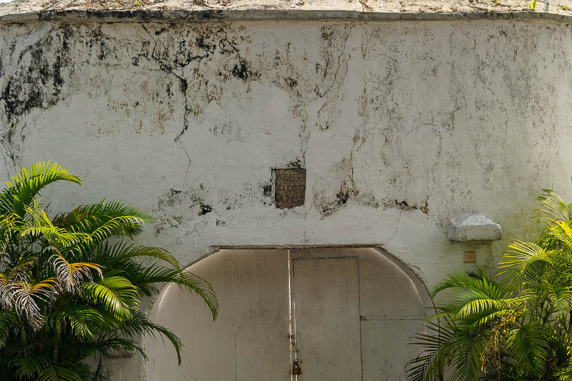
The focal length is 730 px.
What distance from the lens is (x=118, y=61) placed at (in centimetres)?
659

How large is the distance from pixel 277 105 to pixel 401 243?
1660mm

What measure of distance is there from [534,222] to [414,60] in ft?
6.02

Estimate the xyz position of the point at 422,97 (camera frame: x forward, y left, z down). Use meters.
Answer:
(6.59, -1.23, -0.84)

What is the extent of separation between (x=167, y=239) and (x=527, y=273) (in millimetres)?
3114

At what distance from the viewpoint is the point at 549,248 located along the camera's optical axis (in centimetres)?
588

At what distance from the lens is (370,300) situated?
729 centimetres

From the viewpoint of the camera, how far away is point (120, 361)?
6.47 m

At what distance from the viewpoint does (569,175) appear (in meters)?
6.71

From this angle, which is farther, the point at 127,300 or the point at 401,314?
the point at 401,314

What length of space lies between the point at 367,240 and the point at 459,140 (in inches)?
48.6

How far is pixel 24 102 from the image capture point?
6.65 metres

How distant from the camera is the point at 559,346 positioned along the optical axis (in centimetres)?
566

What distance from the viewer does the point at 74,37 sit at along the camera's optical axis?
260 inches

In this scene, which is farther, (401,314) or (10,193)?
(401,314)

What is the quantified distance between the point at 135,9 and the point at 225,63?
899 millimetres

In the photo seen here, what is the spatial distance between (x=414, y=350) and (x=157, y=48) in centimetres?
379

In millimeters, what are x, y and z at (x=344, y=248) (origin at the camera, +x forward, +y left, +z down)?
(7318, -589, 592)

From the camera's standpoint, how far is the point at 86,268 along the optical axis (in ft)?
18.1

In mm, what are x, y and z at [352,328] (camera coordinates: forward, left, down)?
(7265, -677, 1401)
